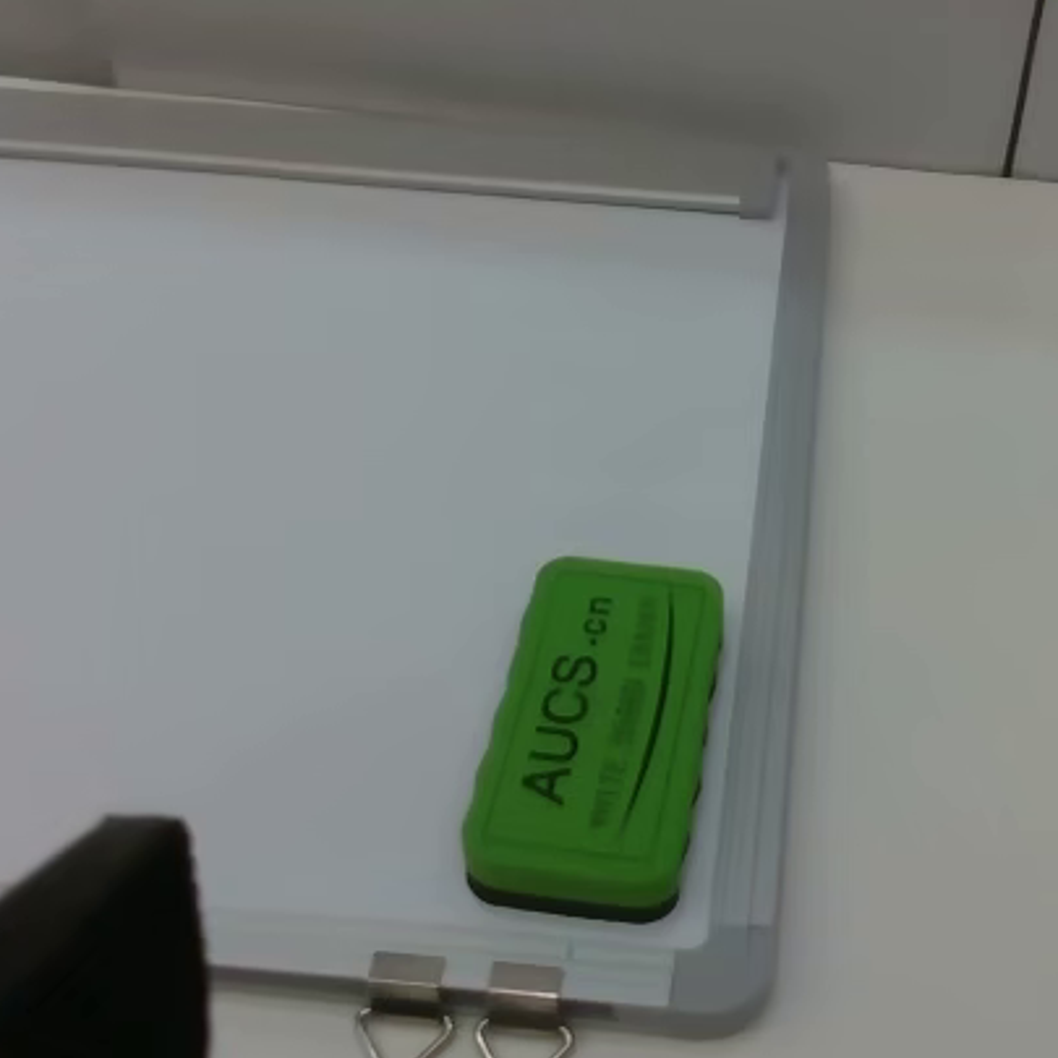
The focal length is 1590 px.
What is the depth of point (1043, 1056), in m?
0.415
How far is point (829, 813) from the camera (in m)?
0.462
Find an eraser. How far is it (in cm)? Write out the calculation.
Position in the image: (596, 735)
Endpoints: (494, 719), (703, 754)
Apparent size = √((703 - 494)² + (754 - 719)²) = 212 px
Actual size ≈ 6.0 cm
Depth = focal length × actual size / apparent size = 1590 × 6.0 / 212 = 45.0 cm
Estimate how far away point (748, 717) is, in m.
0.476
